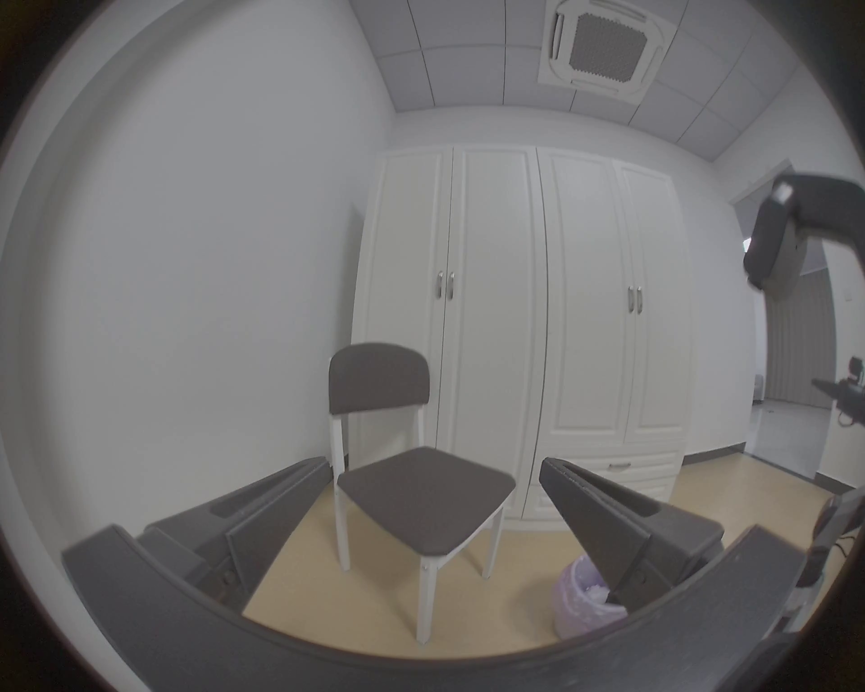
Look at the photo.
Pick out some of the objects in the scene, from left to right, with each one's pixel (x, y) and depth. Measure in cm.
- brown chair: [434, 501]; 48.5 cm
- white wardrobe: [544, 294]; 84.2 cm

